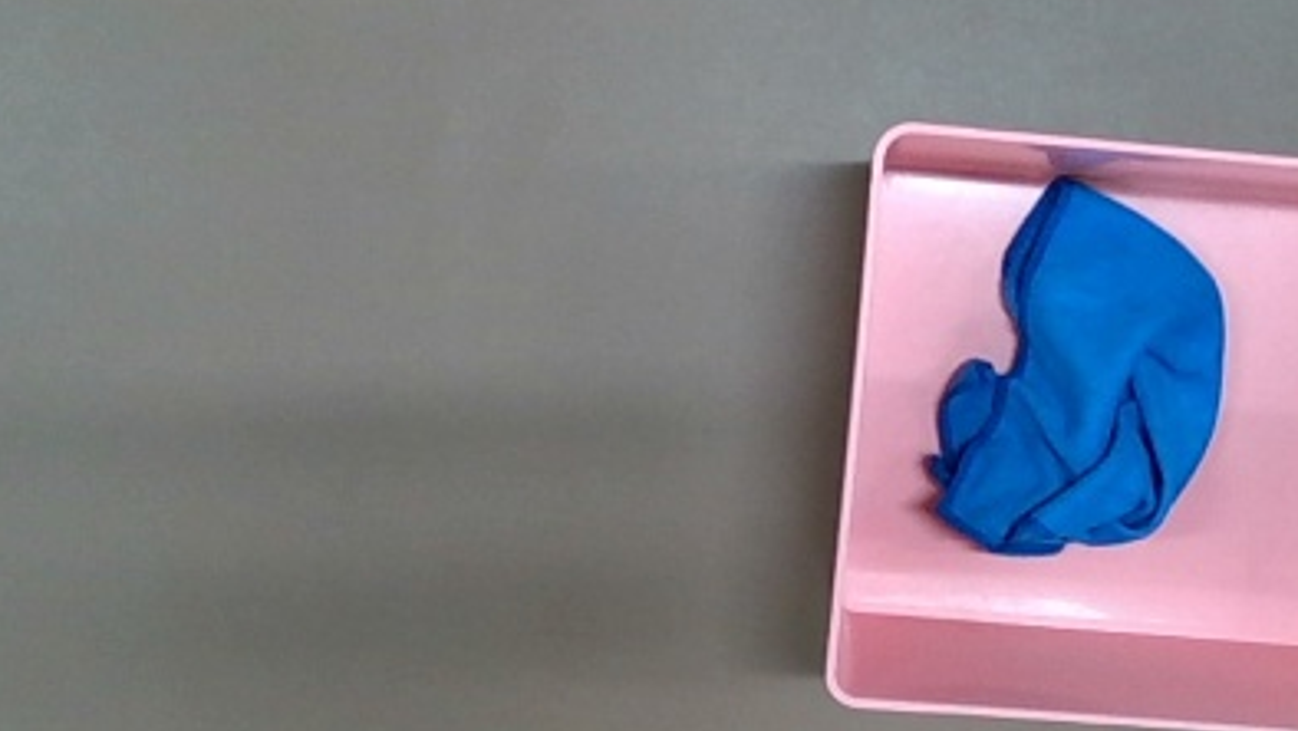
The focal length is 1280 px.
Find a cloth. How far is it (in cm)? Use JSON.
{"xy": [1075, 446], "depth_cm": 57.6}
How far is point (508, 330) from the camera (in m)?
0.615
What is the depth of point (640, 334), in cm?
61.5
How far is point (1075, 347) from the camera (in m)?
0.581
